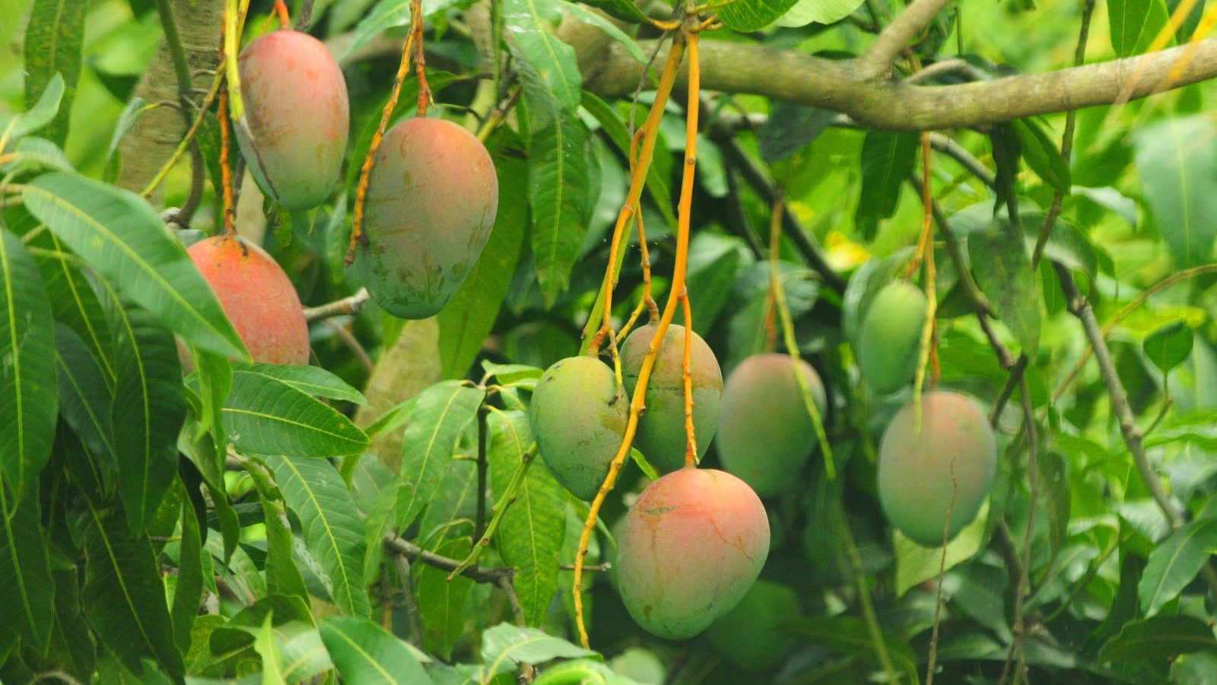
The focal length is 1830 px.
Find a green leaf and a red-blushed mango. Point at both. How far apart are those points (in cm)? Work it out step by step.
Green leaf: pixel (490, 266), depth ≈ 125.3 cm
Red-blushed mango: pixel (426, 215), depth ≈ 94.2 cm
Gap across the image ≈ 1.8 cm
Depth gap = 125.3 − 94.2 = 31.1 cm
Distance = √(gap across the image² + depth gap²) = √(1.8² + 31.1²) = 31.2 cm
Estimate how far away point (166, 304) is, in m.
0.800
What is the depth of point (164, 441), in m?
0.865
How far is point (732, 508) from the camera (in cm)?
94.0
